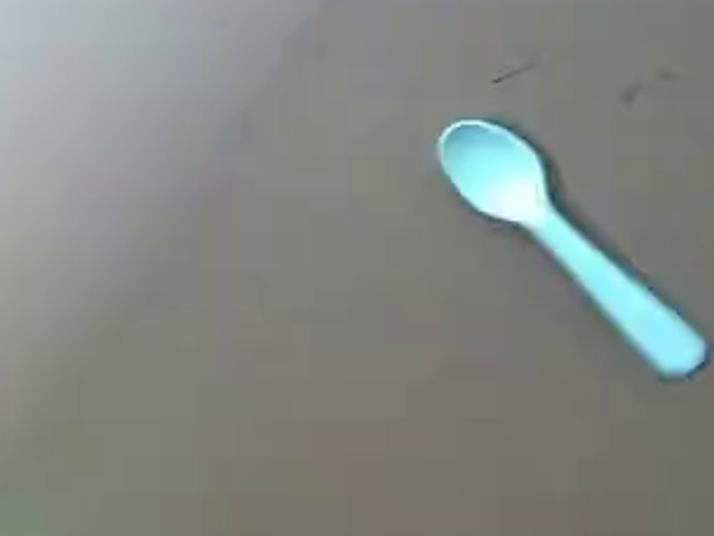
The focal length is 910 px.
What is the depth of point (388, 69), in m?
0.385
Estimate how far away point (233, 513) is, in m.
0.515
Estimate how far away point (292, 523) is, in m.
0.507
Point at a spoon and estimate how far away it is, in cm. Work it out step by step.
Pixel: (494, 165)
Opposite edges: (452, 126), (694, 369)
Size in the image = √((694 − 452)² + (369 − 126)²) = 343 px
Physical size ≈ 15.7 cm
Distance = focal length × physical size ÷ size in the image = 910 × 15.7 ÷ 343 = 41.7 cm
